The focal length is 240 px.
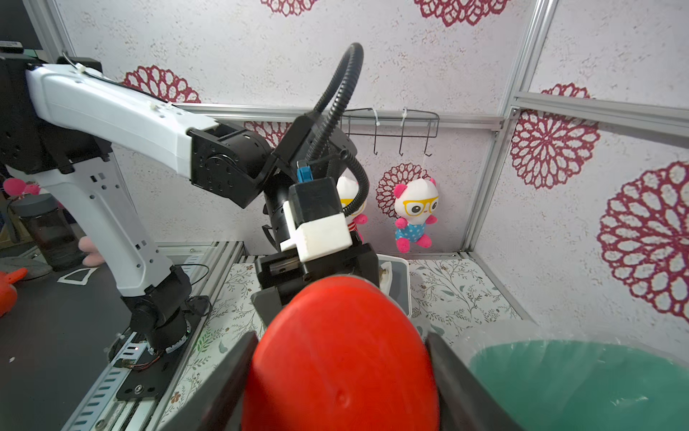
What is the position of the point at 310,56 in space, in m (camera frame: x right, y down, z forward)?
(-0.073, -0.330, 0.553)

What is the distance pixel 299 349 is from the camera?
7.8 cm

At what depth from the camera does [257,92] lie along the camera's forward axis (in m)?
0.578

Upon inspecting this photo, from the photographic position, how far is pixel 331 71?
0.570 meters

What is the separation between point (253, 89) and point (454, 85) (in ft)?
1.624

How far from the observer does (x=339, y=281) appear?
8.7 cm

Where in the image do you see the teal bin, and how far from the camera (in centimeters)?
[577, 380], 21.6 centimeters

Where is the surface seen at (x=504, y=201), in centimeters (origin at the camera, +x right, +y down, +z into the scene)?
(44.8, -2.4, 66.1)

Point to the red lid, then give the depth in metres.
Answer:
(339, 354), 0.077 metres

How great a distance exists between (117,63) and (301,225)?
0.680 metres

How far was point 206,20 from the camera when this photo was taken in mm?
510

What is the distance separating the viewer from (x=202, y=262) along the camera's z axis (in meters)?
0.675

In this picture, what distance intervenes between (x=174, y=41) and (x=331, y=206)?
2.006ft

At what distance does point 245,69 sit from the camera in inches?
21.86

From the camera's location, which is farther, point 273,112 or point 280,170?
point 273,112

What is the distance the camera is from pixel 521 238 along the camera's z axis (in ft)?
1.995

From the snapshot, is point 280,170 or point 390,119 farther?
point 390,119

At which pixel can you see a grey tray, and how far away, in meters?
[397,275], 0.577 meters

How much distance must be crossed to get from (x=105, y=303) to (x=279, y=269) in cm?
60.1

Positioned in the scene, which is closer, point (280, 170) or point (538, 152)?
point (280, 170)
